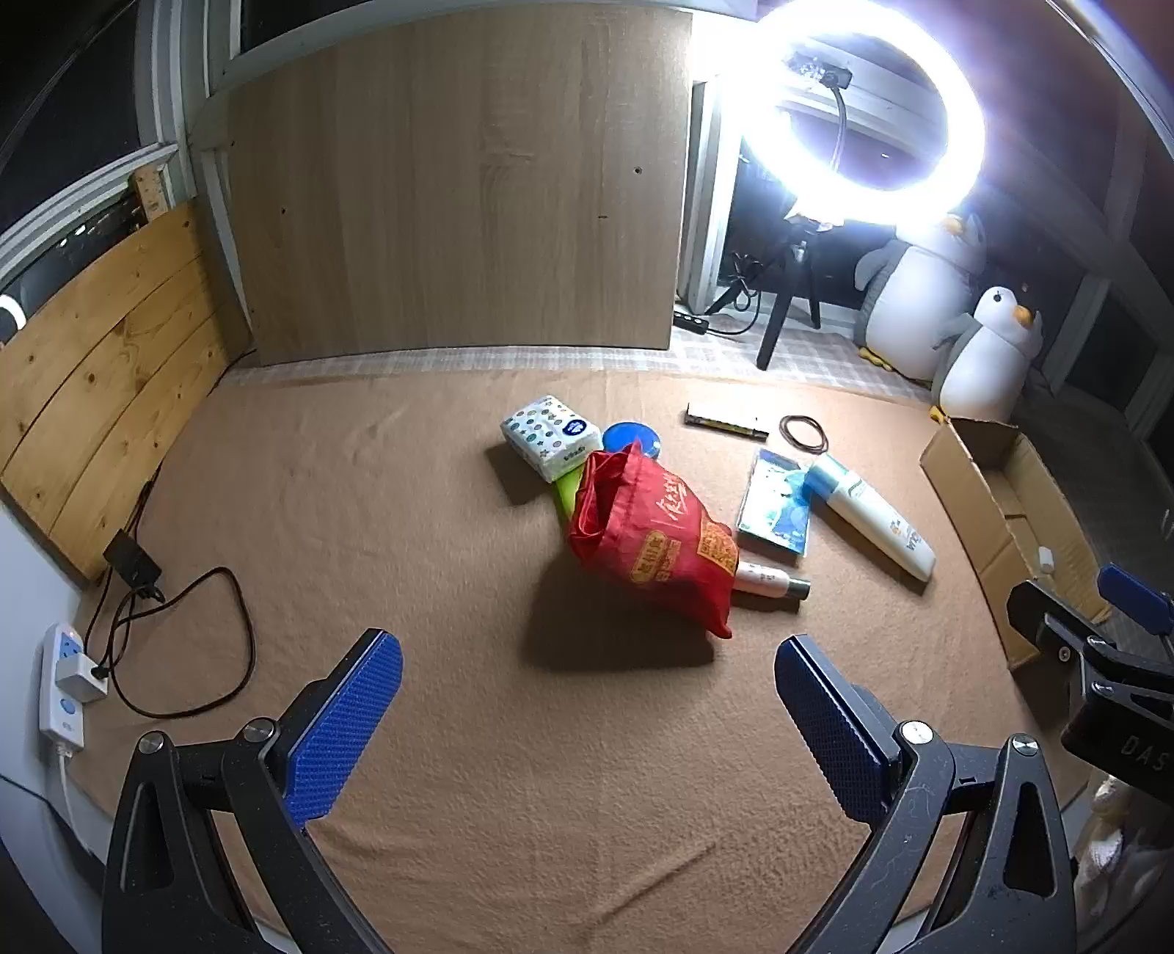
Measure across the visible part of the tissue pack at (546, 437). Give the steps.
True span ≈ 5.7 cm
Edges: (523, 458), (576, 413)
Span in pixels = √((576 - 523)² + (458 - 413)²) = 70 px
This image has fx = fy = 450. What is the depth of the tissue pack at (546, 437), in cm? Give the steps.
Distance = focal length · true span / span in pixels = 450 · 5.7 / 70 = 36.6 cm
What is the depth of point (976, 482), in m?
0.31
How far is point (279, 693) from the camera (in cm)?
24.1
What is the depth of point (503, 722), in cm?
24.8
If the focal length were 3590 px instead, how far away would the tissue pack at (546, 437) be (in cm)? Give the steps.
Distance = focal length · true span / span in pixels = 3590 · 5.7 / 70 = 292.3 cm
